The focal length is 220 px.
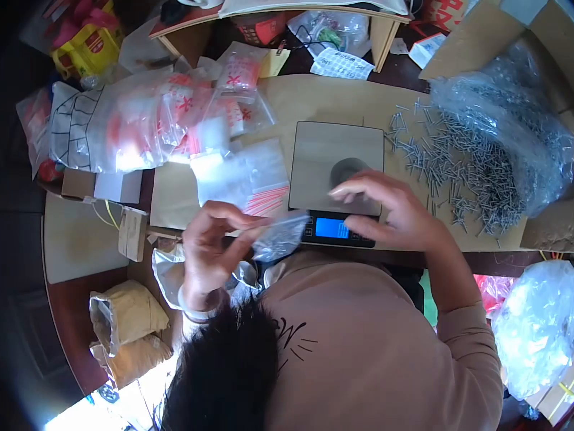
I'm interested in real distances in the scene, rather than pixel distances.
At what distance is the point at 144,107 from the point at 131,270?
43.02 inches

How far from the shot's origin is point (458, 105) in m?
0.33

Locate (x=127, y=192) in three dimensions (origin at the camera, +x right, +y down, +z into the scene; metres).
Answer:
(-0.387, -0.054, 0.430)

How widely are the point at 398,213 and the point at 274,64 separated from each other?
0.43 metres

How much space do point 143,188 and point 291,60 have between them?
47.1 cm

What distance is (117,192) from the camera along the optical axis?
0.41 meters

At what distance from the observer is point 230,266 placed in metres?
0.22

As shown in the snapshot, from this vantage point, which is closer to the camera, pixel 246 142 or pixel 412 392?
pixel 412 392

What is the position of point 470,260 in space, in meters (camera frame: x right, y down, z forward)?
(0.422, 0.107, 0.372)

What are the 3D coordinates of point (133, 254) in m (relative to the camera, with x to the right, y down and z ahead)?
(-0.526, 0.131, 0.610)

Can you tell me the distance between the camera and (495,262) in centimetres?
34.7

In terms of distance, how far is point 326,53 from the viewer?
1.126 ft

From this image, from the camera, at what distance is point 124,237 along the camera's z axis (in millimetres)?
613

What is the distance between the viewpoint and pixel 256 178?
419mm

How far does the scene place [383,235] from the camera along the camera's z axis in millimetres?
214

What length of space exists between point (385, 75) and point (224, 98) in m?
0.36

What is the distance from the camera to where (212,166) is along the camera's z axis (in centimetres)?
42.0

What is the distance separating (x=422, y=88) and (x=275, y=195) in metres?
0.42

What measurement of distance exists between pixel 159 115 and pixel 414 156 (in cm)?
50.0
